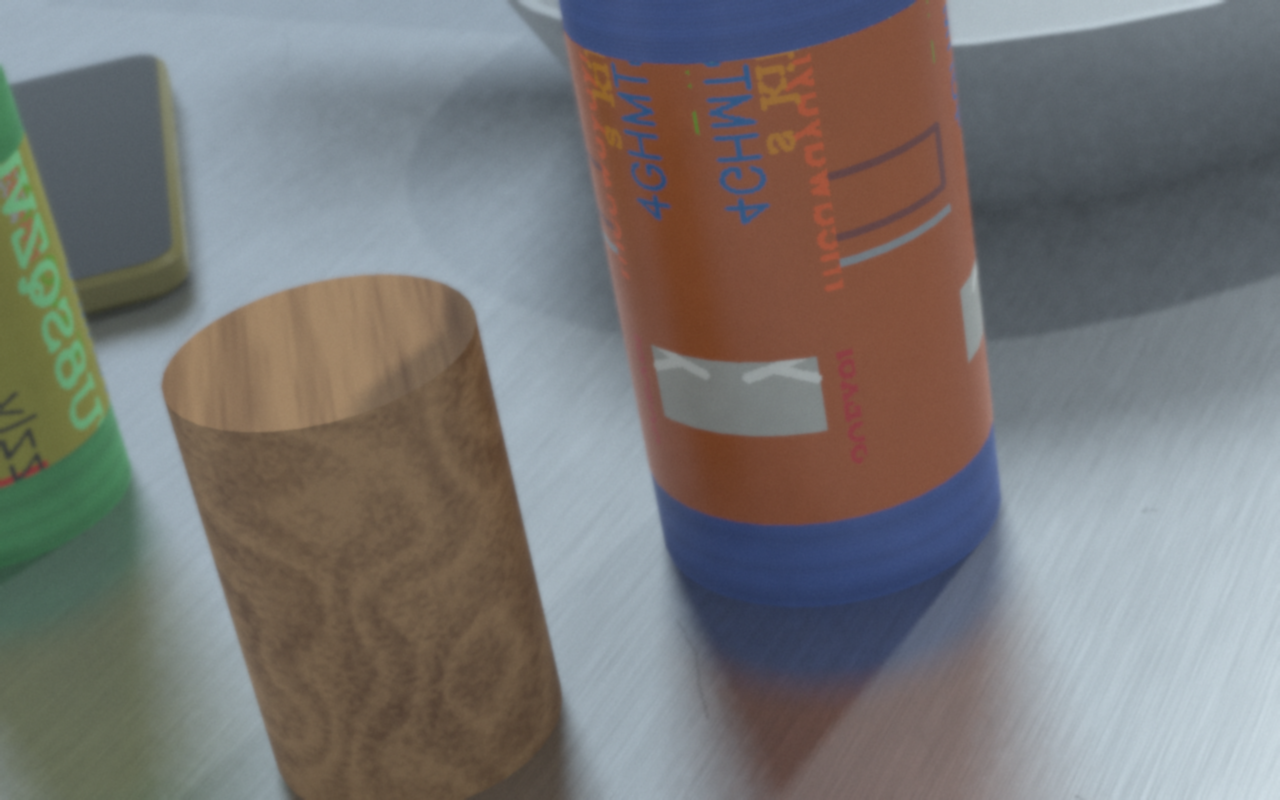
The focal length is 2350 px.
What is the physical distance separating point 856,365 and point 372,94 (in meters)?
0.272

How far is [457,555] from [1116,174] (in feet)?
0.639

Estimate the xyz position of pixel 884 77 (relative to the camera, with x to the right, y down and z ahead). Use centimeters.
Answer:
(3.3, -4.4, 32.1)

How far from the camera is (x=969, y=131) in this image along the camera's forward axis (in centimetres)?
44.6

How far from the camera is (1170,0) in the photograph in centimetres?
53.6

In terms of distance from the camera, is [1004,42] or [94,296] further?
[94,296]

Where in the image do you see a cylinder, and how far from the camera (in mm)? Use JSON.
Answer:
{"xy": [368, 537], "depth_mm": 309}

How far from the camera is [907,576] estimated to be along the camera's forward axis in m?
0.357

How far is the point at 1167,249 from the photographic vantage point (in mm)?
439

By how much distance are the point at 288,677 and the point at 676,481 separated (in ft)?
0.230

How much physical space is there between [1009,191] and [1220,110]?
0.043 m

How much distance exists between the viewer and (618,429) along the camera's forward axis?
41.5 centimetres

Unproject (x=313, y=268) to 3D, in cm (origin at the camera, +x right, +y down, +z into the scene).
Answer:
(-6.9, -2.8, 49.7)

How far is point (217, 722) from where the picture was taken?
1.175 ft

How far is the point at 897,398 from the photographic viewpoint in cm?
34.3

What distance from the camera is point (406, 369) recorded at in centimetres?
30.9

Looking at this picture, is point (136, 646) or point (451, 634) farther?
point (136, 646)

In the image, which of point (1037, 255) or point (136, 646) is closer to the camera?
point (136, 646)
